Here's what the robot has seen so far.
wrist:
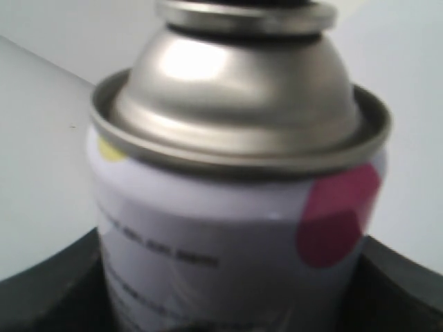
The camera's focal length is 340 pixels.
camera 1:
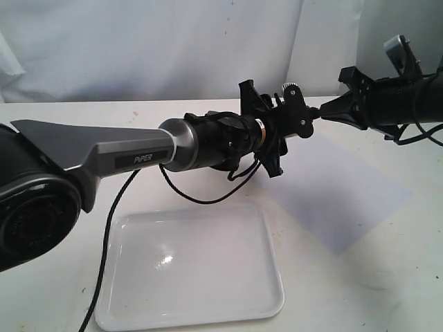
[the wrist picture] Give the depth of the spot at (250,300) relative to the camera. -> Close to 6.6 cm.
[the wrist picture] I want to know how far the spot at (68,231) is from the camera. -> Close to 44.9 cm.
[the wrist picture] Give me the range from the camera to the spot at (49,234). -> 43.7 cm from the camera.
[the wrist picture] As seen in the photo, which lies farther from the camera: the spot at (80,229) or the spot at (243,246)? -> Probably the spot at (80,229).
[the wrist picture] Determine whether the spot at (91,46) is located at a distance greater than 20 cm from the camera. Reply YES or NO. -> YES
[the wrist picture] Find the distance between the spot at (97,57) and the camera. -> I'd estimate 42.1 cm.
